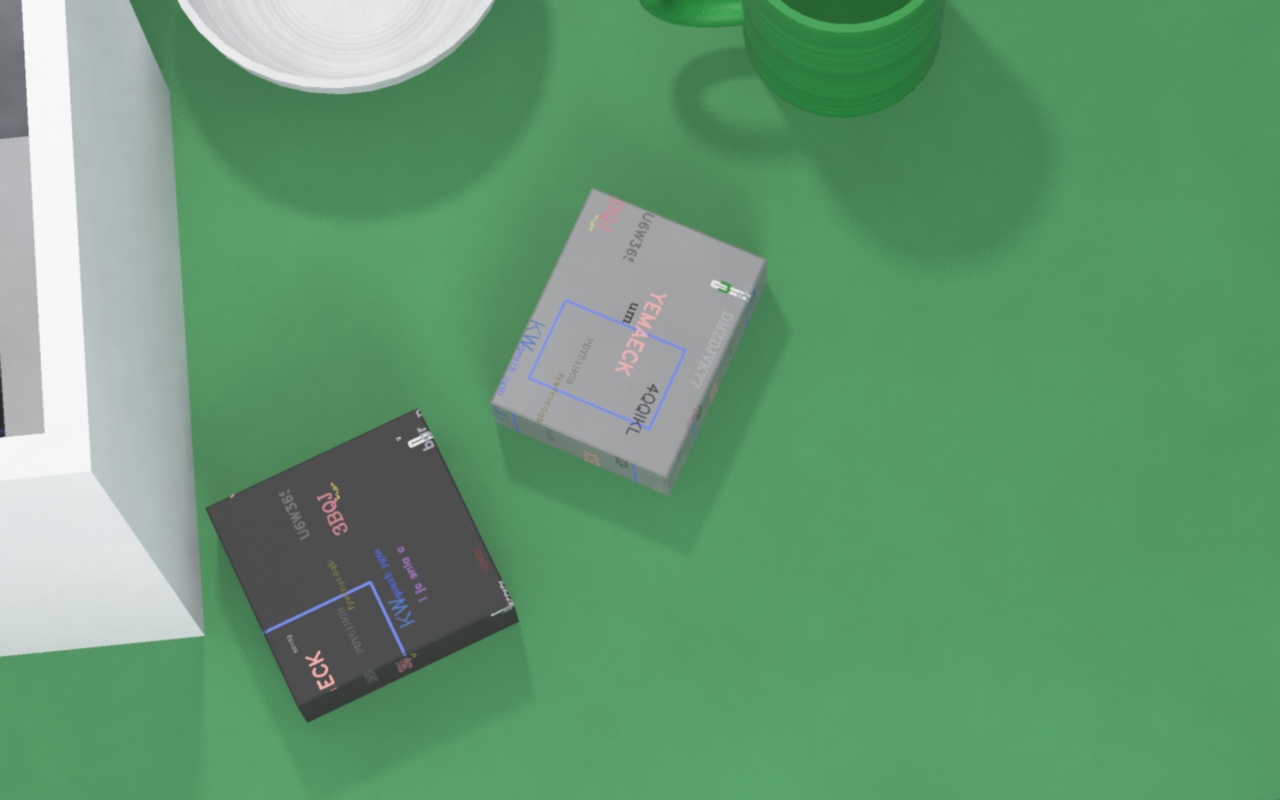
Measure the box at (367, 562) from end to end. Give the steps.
Physical size: about 8.0 cm
Edge pixels: (255, 615), (470, 514)
Apparent size = sqrt((470 - 255)^2 + (615 - 514)^2) = 238 px
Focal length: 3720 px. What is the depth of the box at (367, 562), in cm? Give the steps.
Depth = focal length * physical size / apparent size = 3720 * 8.0 / 238 = 125.0 cm
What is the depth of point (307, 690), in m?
1.239
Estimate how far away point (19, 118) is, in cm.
130.8
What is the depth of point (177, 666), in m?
1.273
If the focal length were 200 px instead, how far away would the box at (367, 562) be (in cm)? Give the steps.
Depth = focal length * physical size / apparent size = 200 * 8.0 / 238 = 6.7 cm
